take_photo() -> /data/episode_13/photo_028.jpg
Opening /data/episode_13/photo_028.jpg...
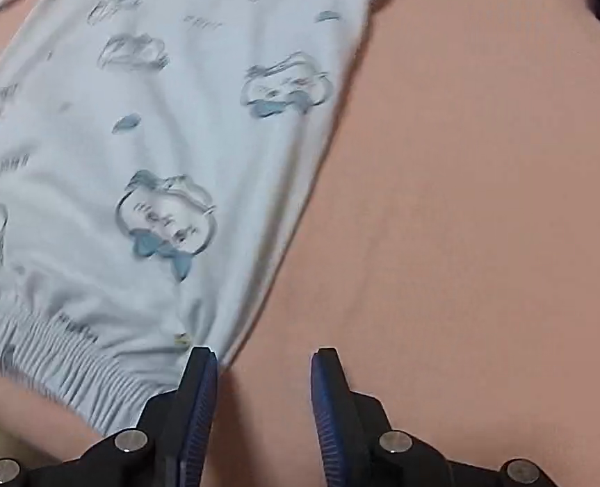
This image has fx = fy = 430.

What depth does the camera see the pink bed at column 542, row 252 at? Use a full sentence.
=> From the lens, the pink bed at column 542, row 252 is about 15.7 cm away.
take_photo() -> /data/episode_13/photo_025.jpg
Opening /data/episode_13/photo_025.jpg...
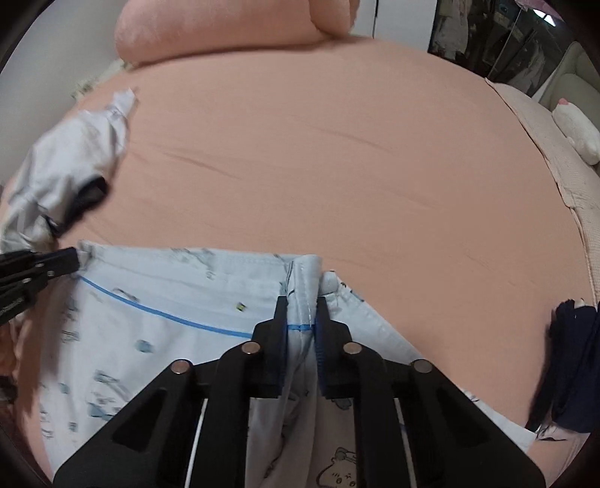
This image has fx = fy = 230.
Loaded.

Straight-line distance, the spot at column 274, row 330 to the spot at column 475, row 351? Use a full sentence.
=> The segment joining the spot at column 274, row 330 and the spot at column 475, row 351 has a length of 12.4 cm.
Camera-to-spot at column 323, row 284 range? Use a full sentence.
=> The camera sees the spot at column 323, row 284 at a depth of 12.0 cm.
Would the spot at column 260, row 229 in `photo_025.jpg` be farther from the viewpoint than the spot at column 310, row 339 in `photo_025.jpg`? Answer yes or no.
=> Yes.
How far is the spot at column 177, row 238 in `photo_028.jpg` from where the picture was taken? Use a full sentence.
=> The spot at column 177, row 238 in `photo_028.jpg` appears at a camera distance of 14.7 cm.
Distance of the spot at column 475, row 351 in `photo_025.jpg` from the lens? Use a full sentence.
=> Looking through the camera, the spot at column 475, row 351 in `photo_025.jpg` is about 10.2 cm away.
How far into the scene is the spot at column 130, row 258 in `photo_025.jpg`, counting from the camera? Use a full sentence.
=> Relative to the camera, the spot at column 130, row 258 in `photo_025.jpg` sits at a depth of 13.6 cm.
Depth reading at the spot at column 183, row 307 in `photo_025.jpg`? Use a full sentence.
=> By my estimate, the spot at column 183, row 307 in `photo_025.jpg` is 11.7 cm from the camera.
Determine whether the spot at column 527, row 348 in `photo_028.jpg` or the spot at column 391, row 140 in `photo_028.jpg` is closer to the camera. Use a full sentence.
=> Checking the spot at column 527, row 348 in `photo_028.jpg` against the spot at column 391, row 140 in `photo_028.jpg`, the one with less depth is the spot at column 527, row 348 in `photo_028.jpg`.
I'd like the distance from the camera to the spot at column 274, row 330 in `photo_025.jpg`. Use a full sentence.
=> Along the camera's viewing axis, the spot at column 274, row 330 in `photo_025.jpg` is 8.4 cm out.
